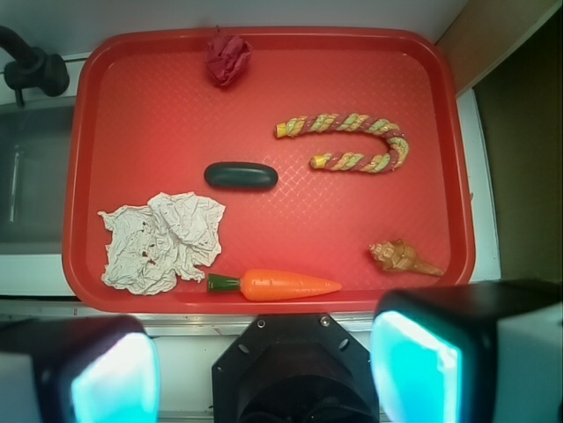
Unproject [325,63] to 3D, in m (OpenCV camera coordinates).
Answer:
(0.063, -0.167, 0.313)

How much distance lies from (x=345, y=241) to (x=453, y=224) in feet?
0.37

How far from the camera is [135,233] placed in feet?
0.95

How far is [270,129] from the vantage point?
0.30 m

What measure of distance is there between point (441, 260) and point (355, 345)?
12.4 cm

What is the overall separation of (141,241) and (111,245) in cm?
3.1

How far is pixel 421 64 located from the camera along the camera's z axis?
313mm

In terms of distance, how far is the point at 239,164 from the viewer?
0.935ft

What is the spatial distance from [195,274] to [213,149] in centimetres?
12.9

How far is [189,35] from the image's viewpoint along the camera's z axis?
306mm

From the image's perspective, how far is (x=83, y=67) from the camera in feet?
1.00

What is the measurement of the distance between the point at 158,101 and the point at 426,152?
29.3 cm

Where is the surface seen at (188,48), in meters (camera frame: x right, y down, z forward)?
(-0.088, -0.185, 0.313)

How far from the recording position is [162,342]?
28.3 centimetres

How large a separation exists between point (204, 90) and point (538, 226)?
0.36 meters

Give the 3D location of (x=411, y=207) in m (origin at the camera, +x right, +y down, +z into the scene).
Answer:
(0.147, -0.008, 0.294)

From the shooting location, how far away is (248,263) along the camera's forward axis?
11.41 inches

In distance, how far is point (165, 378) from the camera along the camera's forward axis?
0.918 feet
